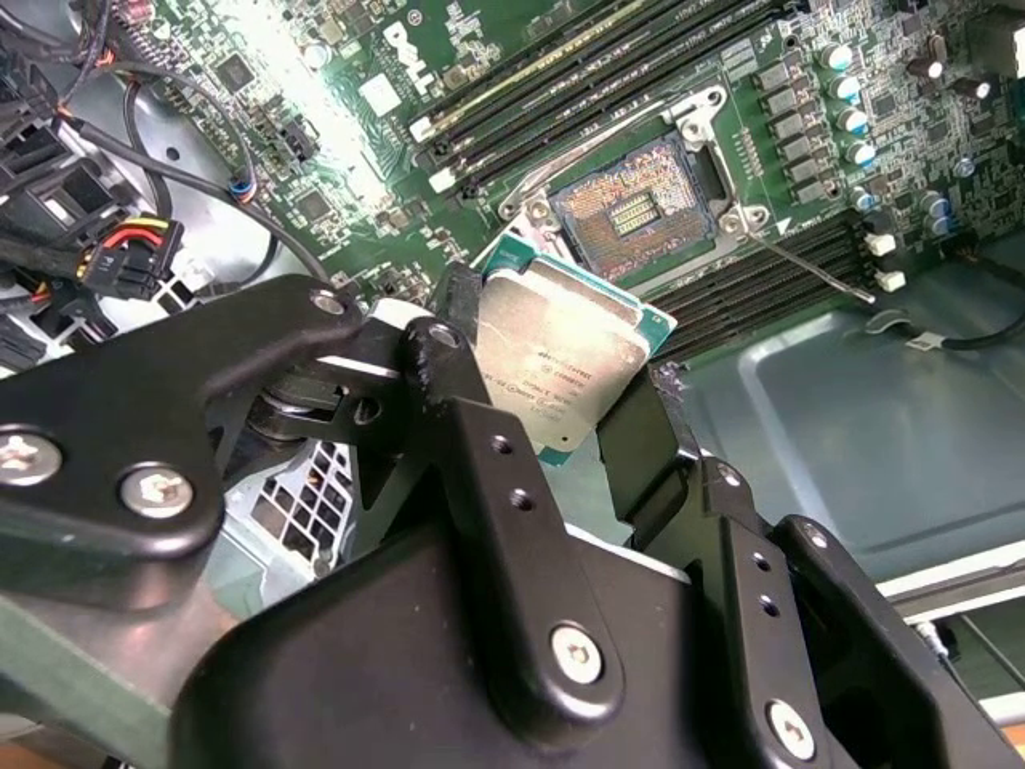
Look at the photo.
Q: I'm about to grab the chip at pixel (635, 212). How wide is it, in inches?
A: 2.3 inches
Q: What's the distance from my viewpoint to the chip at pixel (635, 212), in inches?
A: 10.9 inches
